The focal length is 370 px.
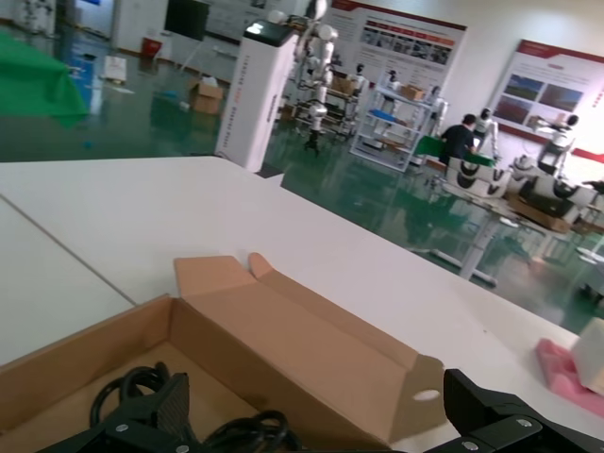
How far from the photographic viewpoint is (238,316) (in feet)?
1.267

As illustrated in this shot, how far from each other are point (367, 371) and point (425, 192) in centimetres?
529.7

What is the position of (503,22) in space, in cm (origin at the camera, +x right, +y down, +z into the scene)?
(308.0, -317.5, 563.1)

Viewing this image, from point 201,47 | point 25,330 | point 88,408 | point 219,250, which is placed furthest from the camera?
point 201,47

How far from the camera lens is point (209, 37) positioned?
647.4cm

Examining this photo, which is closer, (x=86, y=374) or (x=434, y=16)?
(x=86, y=374)

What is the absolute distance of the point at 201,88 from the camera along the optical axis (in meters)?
5.715

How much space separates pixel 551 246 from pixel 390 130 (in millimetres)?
2919

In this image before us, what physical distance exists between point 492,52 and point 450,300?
6.429m

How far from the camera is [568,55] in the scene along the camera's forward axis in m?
5.442

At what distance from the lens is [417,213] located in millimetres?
4310

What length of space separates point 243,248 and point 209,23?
23.061 feet

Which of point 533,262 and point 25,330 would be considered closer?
point 25,330

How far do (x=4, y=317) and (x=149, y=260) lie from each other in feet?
0.568

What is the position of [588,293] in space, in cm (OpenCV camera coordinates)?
(255.4, 58.3, 327.6)

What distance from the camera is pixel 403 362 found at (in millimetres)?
449

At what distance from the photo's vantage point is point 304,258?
2.123 feet

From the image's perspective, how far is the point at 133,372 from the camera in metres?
0.288

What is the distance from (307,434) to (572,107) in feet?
22.297

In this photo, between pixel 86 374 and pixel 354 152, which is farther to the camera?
pixel 354 152

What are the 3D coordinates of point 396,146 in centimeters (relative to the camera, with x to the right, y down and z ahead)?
(151.5, -132.3, 600.7)

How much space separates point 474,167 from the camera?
1.819m

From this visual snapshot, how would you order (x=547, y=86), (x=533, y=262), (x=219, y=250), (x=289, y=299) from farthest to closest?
(x=547, y=86) > (x=533, y=262) > (x=219, y=250) > (x=289, y=299)
